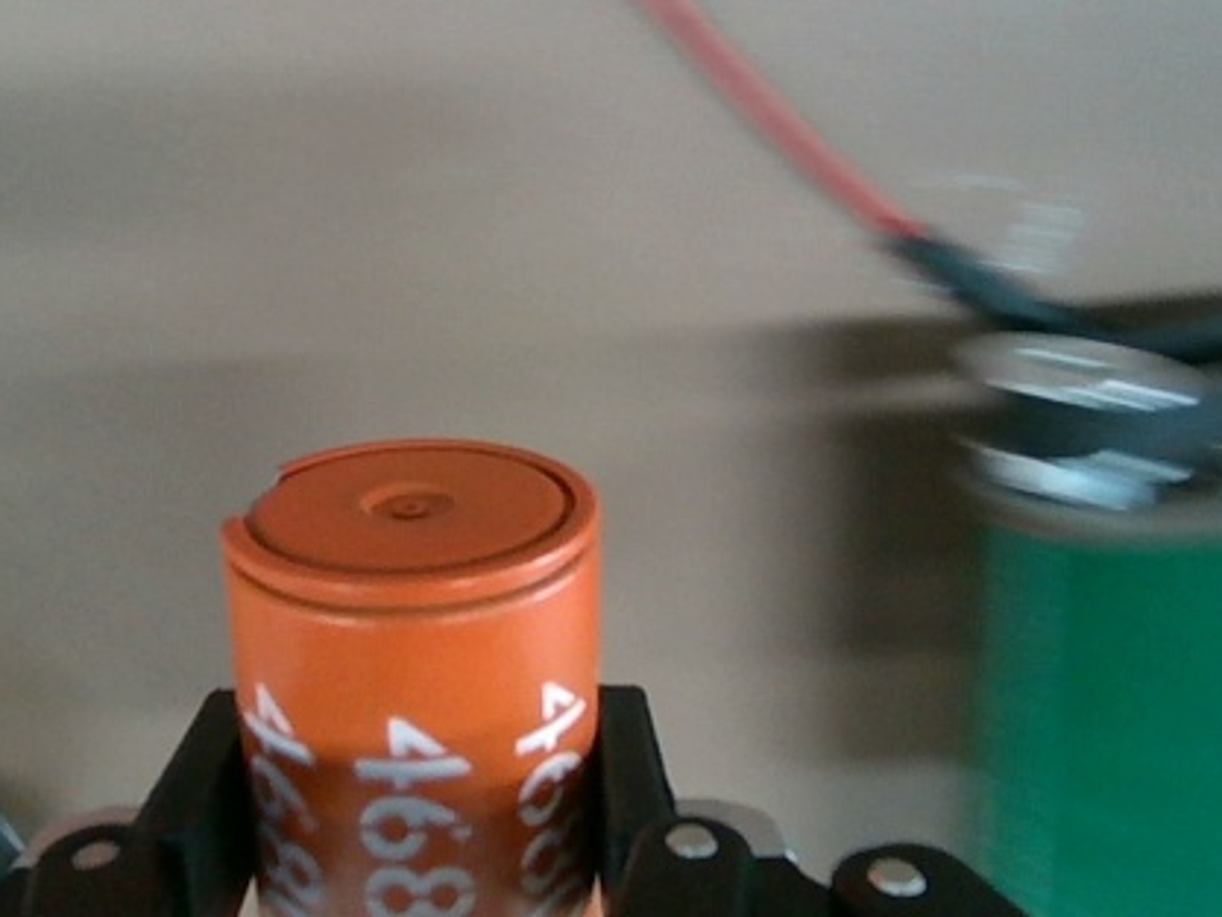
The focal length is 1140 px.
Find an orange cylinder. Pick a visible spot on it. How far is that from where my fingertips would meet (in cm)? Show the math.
Where the fingertips would meet: pixel (427, 749), depth ~ 16.4 cm
Orange cylinder: pixel (414, 584), depth ~ 11.6 cm
Ahead = object depth - fingertip depth = 11.6 - 16.4 = -4.8 cm
Right of the fingertips ~ 0.2 cm
Down from the fingertips ~ -3.5 cm
Straight-line distance = sqrt(ahead**2 + right**2 + down**2) = sqrt((-4.8)**2 + 0.2**2 + (-3.5)**2) = 5.9 cm
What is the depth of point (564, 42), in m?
0.22
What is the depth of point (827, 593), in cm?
26.2
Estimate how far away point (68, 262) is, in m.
0.24
